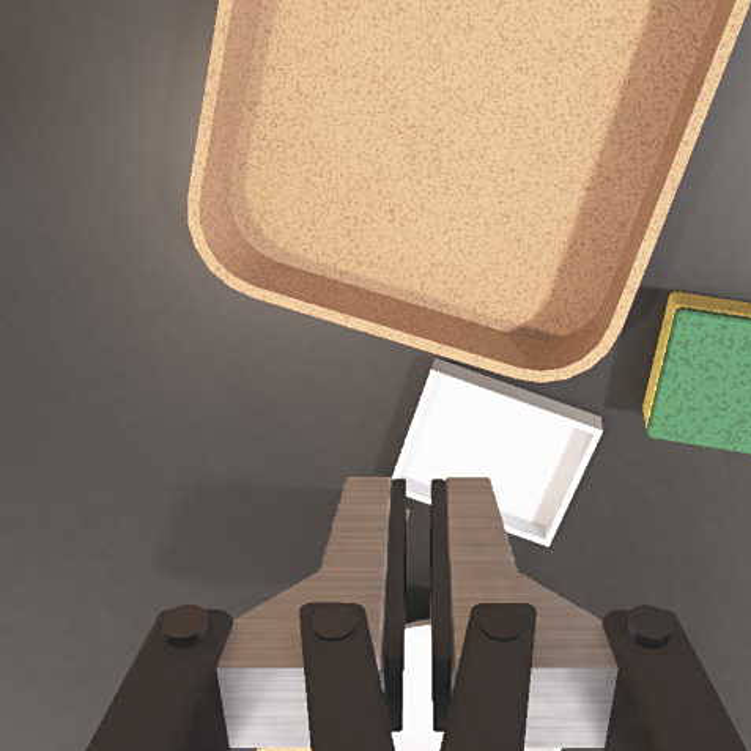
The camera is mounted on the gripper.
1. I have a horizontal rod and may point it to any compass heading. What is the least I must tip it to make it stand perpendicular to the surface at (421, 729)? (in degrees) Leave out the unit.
57
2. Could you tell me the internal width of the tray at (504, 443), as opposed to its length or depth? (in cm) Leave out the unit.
6
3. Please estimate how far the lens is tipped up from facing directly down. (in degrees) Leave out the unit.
26
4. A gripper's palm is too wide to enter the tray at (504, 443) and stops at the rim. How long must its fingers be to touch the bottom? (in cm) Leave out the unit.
1
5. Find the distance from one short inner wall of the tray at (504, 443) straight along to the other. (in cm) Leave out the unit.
7
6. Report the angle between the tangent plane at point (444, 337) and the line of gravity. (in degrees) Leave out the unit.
1
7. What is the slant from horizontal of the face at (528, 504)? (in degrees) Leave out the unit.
0
